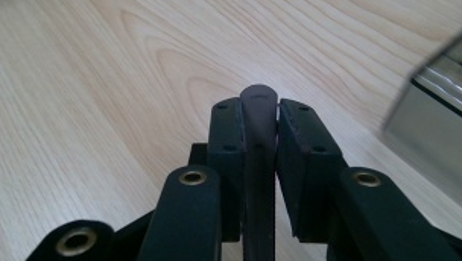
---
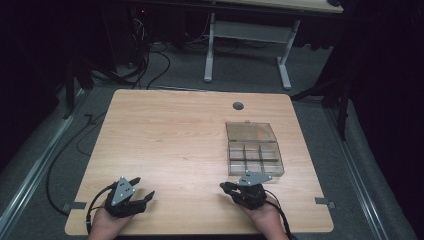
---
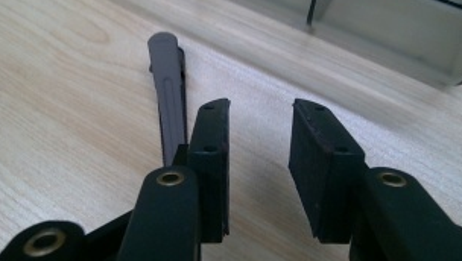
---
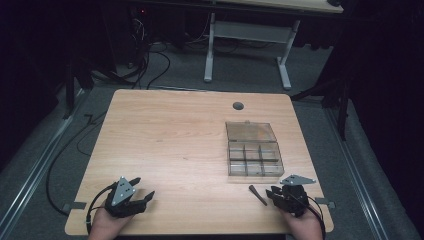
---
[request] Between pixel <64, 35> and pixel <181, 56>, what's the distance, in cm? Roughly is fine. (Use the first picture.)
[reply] 8 centimetres
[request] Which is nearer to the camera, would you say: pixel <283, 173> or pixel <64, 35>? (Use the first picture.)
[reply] pixel <283, 173>
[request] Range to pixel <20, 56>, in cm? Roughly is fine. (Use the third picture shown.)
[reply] 15 centimetres
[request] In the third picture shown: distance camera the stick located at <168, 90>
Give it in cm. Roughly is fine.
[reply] 13 centimetres
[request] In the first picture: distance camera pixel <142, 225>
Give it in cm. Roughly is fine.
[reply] 7 centimetres
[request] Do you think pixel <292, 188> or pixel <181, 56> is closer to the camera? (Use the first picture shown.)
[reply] pixel <292, 188>
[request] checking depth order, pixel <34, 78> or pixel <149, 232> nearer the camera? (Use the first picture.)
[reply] pixel <149, 232>
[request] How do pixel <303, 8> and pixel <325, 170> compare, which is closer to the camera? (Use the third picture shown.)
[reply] pixel <325, 170>
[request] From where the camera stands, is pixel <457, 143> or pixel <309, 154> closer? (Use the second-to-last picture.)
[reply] pixel <309, 154>
